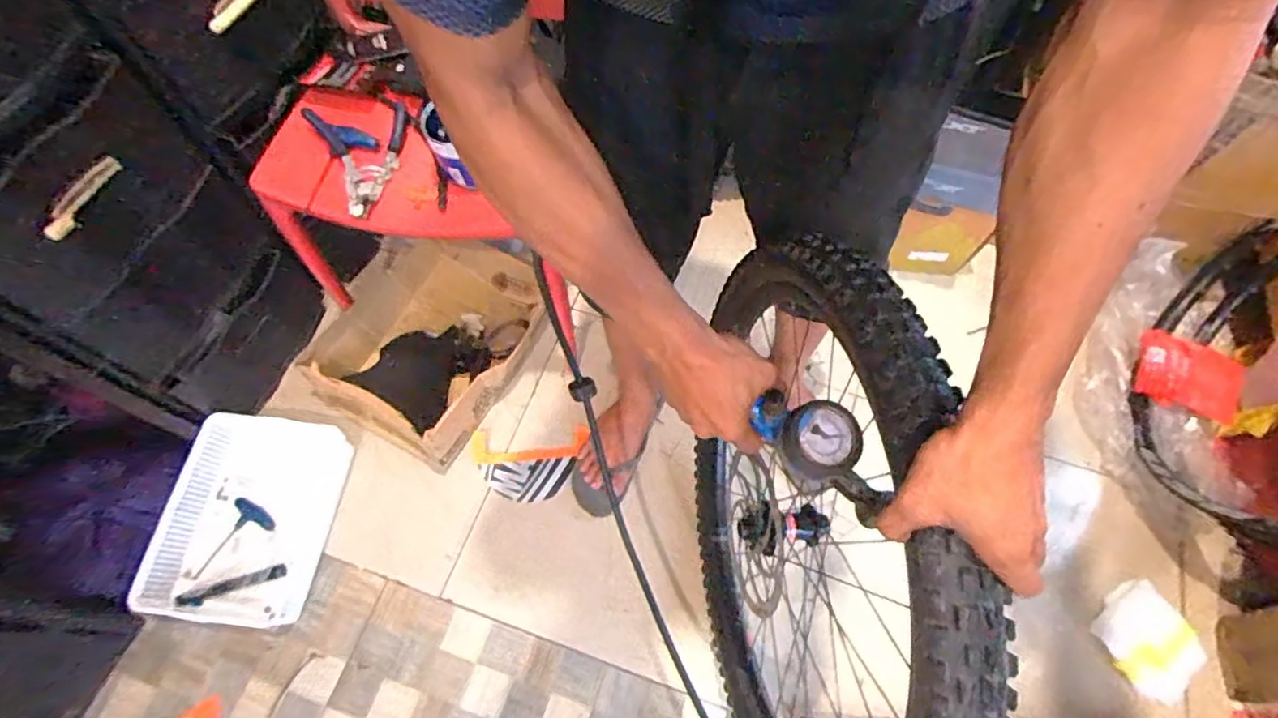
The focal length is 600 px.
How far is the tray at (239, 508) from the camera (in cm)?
102.9
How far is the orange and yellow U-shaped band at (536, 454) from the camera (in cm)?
113.5
